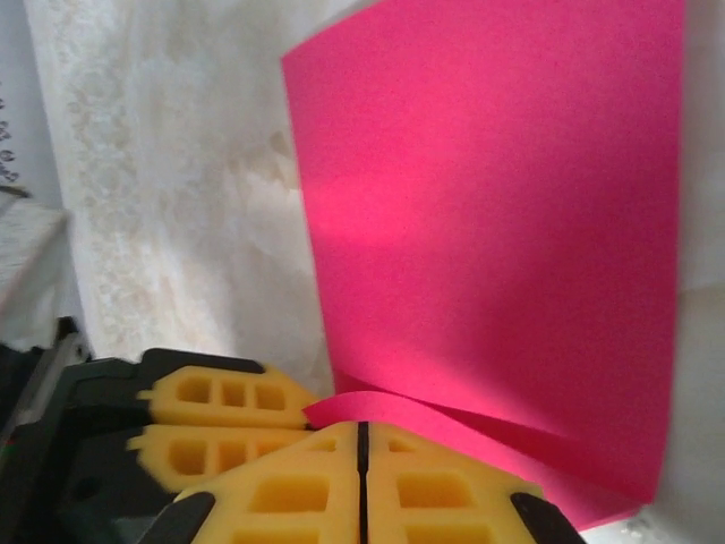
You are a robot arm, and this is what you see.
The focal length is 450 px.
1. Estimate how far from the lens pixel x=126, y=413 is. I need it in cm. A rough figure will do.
12
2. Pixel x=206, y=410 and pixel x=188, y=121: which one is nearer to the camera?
pixel x=206, y=410
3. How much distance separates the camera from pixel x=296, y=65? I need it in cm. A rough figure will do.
14
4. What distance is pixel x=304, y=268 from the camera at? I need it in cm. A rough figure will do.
16
